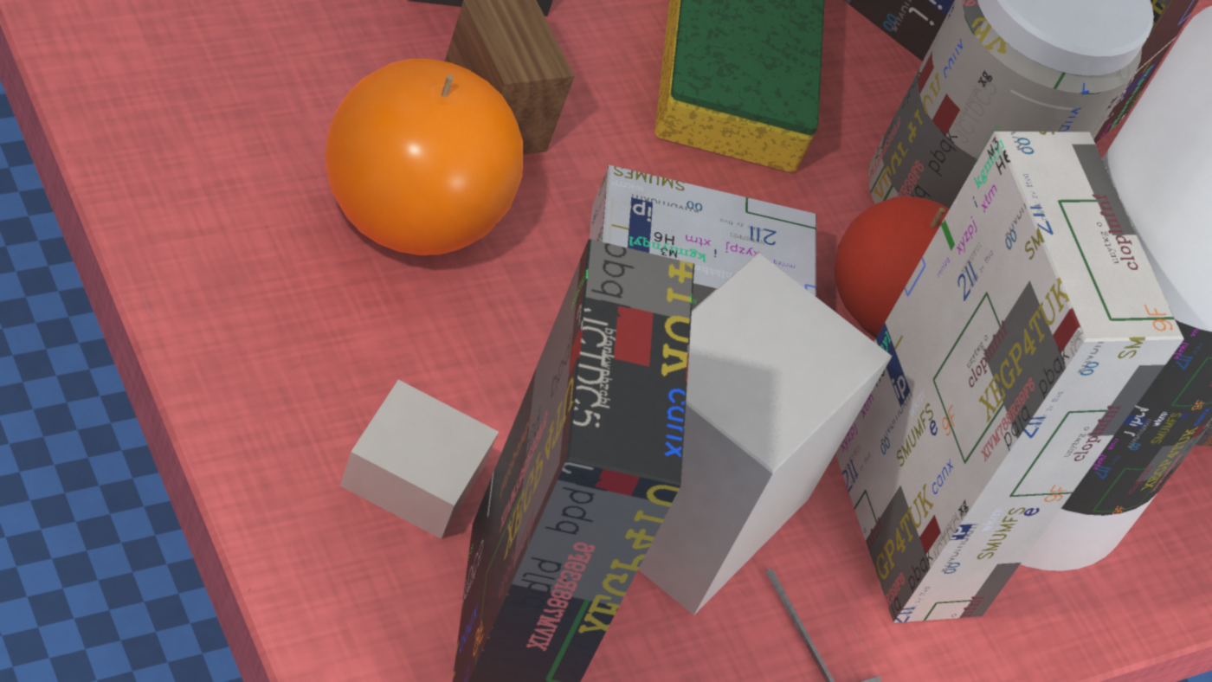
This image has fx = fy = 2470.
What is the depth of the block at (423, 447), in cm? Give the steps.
Actual size ≈ 4.5 cm
Edges: (390, 512), (446, 404)
Size in pixels = √((446 − 390)² + (512 − 404)²) = 122 px
Depth = focal length × actual size ÷ size in pixels = 2470 × 4.5 ÷ 122 = 91.1 cm
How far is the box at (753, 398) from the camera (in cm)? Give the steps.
Actual size ≈ 12.2 cm
Edges: (649, 577), (813, 296)
Size in pixels = √((813 − 649)² + (577 − 296)²) = 325 px
Depth = focal length × actual size ÷ size in pixels = 2470 × 12.2 ÷ 325 = 92.7 cm
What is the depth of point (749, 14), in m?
1.092
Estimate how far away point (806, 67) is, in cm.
108.0
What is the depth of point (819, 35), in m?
1.096
